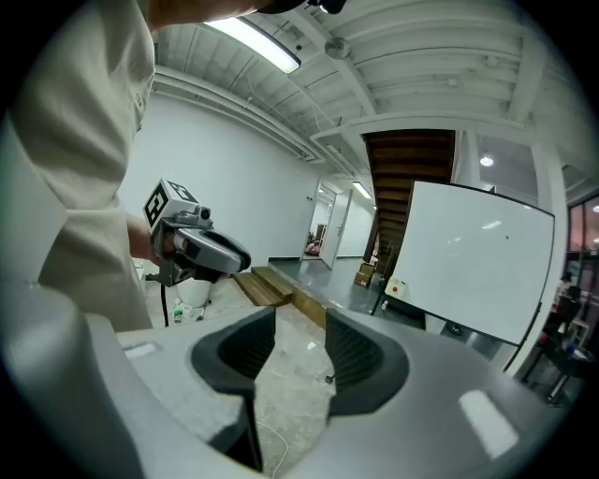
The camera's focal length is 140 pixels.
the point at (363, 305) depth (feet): 6.0
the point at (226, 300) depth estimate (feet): 5.5
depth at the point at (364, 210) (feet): 17.7
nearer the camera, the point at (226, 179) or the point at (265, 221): point at (226, 179)
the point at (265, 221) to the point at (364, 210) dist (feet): 14.5
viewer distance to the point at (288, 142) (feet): 7.8
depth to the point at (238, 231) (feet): 7.4
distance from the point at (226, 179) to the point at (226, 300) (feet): 5.8
